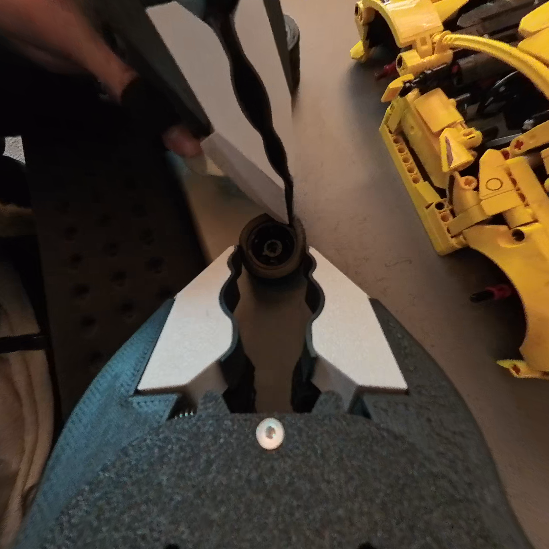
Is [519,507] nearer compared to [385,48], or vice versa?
[519,507]

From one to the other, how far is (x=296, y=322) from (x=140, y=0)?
15.5 cm

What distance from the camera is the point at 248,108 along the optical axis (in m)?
0.12

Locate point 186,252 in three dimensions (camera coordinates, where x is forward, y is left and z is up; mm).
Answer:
(151, 57, 15)

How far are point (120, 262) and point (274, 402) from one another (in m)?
0.13

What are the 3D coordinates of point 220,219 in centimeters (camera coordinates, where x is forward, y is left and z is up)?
(17.0, 4.0, 4.1)

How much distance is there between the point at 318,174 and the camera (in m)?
0.17

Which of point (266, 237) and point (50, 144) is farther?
point (50, 144)

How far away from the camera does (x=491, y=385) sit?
0.430 ft

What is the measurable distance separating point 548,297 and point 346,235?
0.317 feet

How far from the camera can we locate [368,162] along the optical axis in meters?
0.17

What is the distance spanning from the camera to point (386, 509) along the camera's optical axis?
40 millimetres

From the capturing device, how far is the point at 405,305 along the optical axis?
0.14 metres

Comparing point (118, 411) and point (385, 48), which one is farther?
point (385, 48)

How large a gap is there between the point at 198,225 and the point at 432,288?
0.17m

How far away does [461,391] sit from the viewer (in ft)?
0.43

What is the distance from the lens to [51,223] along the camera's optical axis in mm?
155
